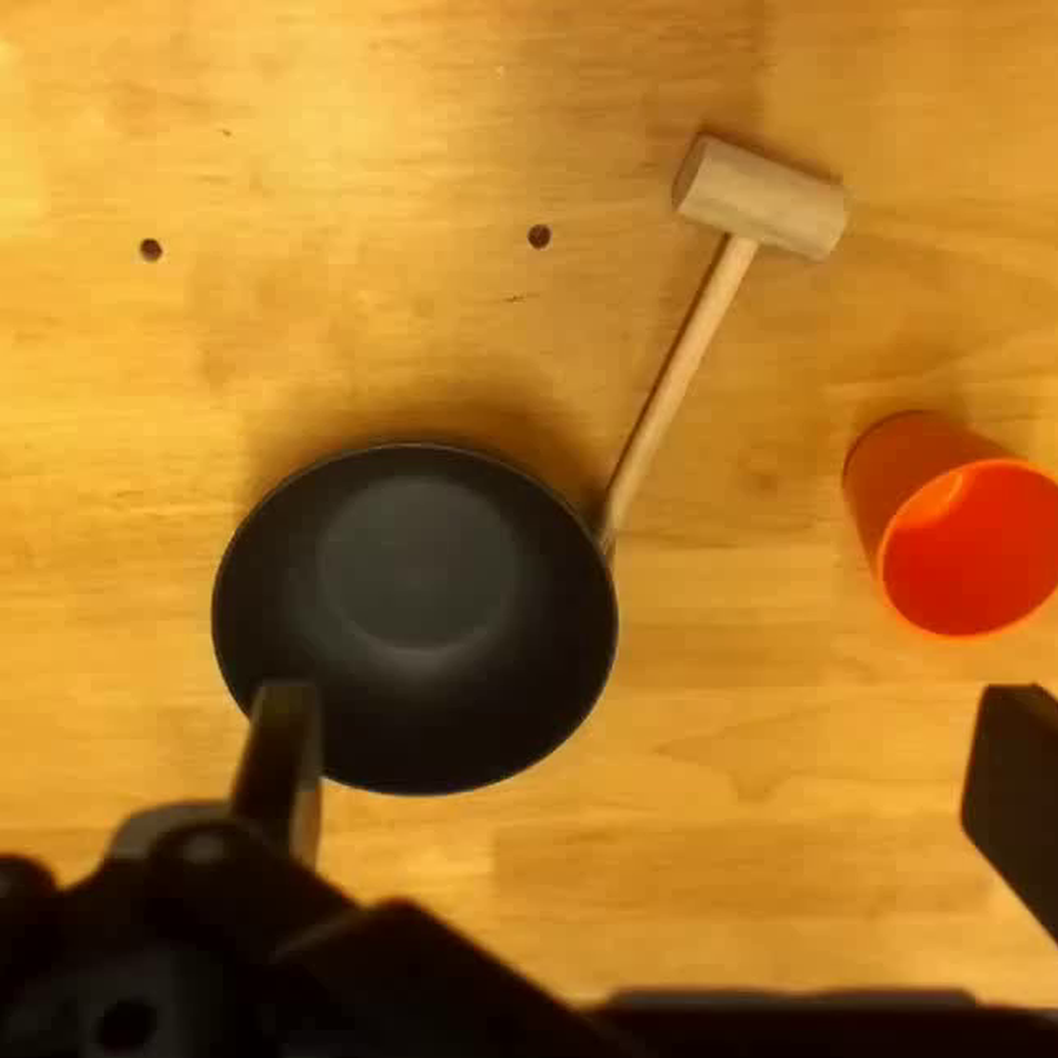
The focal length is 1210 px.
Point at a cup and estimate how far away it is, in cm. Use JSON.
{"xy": [968, 522], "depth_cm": 52.9}
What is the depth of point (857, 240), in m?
0.493
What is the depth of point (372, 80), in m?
0.469
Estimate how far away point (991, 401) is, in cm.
52.3
